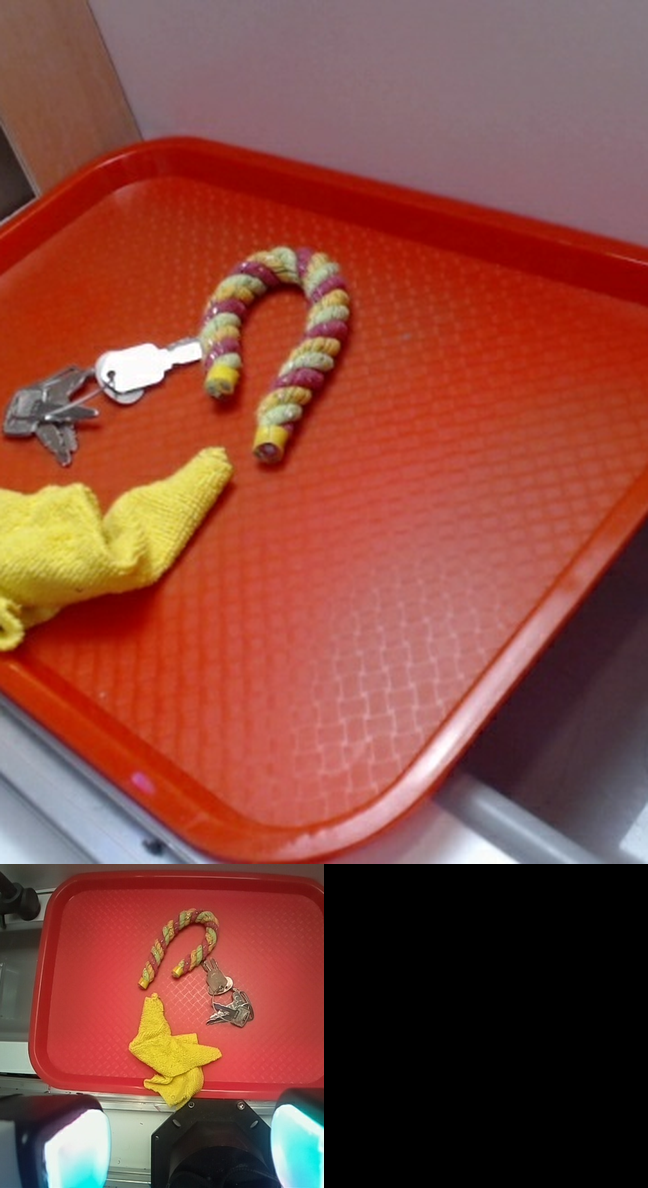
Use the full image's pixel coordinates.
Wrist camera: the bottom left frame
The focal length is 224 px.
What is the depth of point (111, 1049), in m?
0.306
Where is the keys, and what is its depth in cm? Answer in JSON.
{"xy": [229, 1010], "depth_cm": 30.5}
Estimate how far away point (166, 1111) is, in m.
0.301
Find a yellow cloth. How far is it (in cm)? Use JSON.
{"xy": [171, 1054], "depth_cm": 28.6}
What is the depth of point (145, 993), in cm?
31.2
